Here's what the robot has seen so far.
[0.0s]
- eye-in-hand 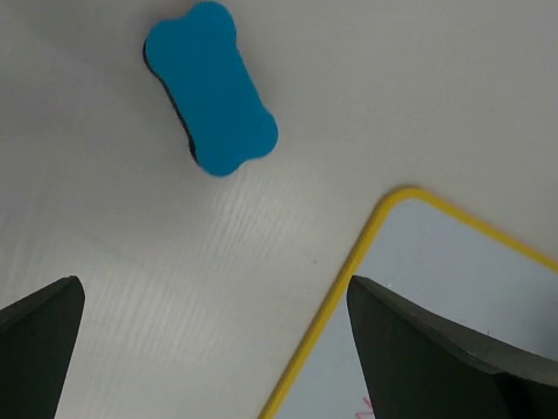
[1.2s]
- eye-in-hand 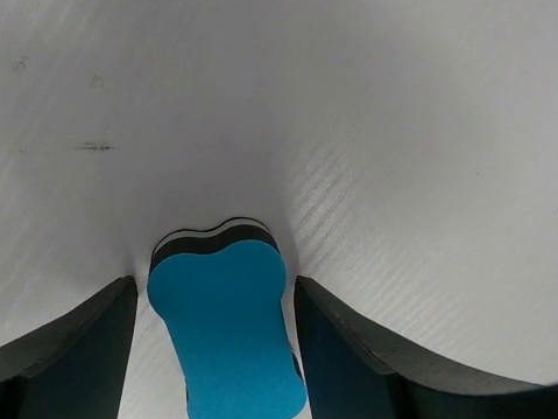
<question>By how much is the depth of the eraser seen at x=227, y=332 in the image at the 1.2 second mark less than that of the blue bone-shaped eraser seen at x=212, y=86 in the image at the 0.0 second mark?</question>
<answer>0.061 metres</answer>
